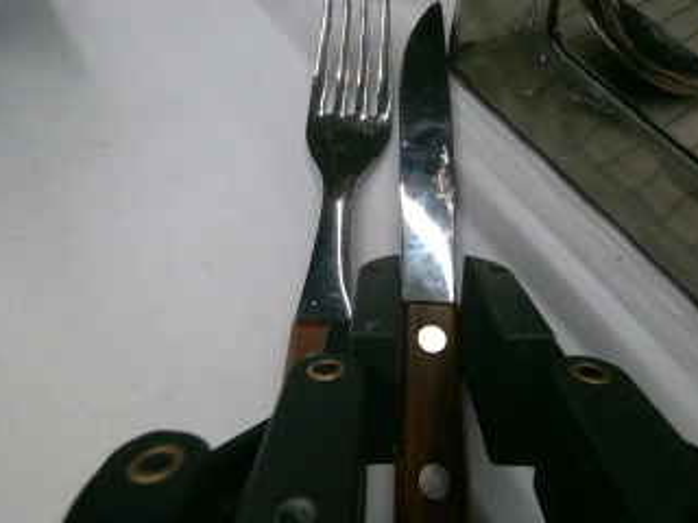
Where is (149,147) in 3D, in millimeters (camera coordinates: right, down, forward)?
(-56, -32, 138)

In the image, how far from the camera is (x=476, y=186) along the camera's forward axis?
0.415ft

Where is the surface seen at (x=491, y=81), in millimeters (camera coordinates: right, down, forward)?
(40, -50, 129)

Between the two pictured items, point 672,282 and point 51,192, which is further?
point 51,192

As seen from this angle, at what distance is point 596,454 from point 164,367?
0.090m

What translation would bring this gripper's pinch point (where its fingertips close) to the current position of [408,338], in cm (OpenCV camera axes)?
(-0.6, 0.5, -2.6)

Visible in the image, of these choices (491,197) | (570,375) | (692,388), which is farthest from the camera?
(491,197)

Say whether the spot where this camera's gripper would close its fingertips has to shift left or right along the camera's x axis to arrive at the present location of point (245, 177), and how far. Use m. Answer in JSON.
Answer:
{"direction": "left", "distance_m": 0.045}

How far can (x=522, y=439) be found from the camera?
2.83 inches

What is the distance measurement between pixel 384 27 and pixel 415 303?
10.8 cm

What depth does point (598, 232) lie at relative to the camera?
11.8 centimetres

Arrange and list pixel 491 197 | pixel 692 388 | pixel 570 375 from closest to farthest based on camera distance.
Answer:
pixel 570 375 → pixel 692 388 → pixel 491 197

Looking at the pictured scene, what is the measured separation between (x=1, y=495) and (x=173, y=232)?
2.57 inches

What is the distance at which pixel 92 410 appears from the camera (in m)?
0.106

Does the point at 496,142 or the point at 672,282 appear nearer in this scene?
the point at 672,282

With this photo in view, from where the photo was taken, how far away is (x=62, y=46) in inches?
6.18

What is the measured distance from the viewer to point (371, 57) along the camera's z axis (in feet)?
0.492

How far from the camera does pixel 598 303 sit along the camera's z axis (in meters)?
0.110

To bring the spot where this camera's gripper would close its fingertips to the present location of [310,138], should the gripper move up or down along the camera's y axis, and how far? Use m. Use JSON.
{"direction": "up", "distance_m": 0.043}

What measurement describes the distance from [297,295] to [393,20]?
10.2cm

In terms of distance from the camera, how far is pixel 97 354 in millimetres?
112

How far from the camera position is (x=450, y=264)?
0.093m

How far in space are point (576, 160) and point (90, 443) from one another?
0.427 feet

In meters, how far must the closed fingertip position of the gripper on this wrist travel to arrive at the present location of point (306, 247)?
0.032

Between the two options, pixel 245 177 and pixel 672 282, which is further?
pixel 245 177

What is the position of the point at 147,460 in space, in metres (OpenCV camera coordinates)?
(-0.024, 0.024, 0.059)

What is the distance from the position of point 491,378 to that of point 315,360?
0.028 m
